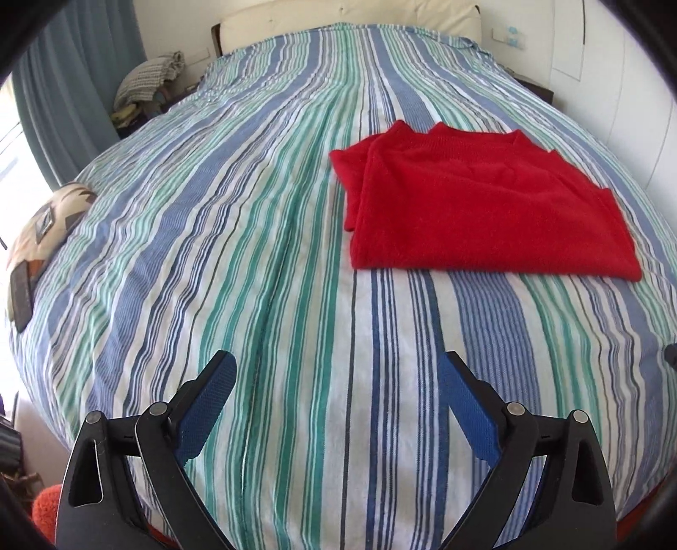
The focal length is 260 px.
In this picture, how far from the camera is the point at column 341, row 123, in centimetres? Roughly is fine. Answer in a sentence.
From the lens, the point at column 341, row 123 is about 37 cm away.
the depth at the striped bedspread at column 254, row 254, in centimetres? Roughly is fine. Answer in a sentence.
The striped bedspread at column 254, row 254 lies at roughly 22 cm from the camera.
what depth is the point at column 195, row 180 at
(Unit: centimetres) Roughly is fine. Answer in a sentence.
The estimated depth of the point at column 195, row 180 from the camera is 32 cm.
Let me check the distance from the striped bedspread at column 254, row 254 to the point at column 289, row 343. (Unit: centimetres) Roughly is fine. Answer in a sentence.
The distance separating the striped bedspread at column 254, row 254 and the point at column 289, row 343 is roughly 9 cm.
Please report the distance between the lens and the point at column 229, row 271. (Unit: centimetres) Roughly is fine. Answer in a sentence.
In camera coordinates, the point at column 229, row 271 has a depth of 21 cm.
